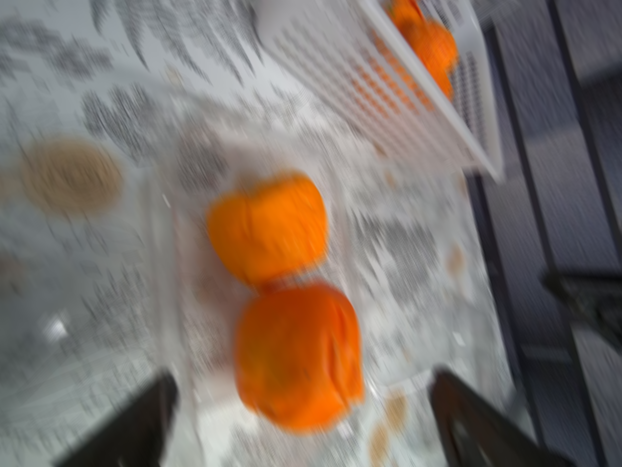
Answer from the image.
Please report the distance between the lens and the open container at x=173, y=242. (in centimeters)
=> 16.1 centimetres.
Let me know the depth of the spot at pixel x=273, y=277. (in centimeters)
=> 16.2 centimetres.
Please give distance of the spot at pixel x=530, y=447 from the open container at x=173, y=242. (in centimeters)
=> 17.4 centimetres.
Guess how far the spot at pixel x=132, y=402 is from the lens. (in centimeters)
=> 7.7 centimetres.
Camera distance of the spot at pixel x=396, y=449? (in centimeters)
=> 26.9 centimetres.
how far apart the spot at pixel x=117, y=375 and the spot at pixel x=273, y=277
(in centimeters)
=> 9.4 centimetres.
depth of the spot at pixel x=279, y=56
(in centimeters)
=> 23.6 centimetres.
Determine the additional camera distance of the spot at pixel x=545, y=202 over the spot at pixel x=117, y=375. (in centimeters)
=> 40.4 centimetres.
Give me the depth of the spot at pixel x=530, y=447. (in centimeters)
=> 6.4 centimetres.
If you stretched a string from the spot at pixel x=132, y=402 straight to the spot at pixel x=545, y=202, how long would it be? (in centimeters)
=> 69.8 centimetres.
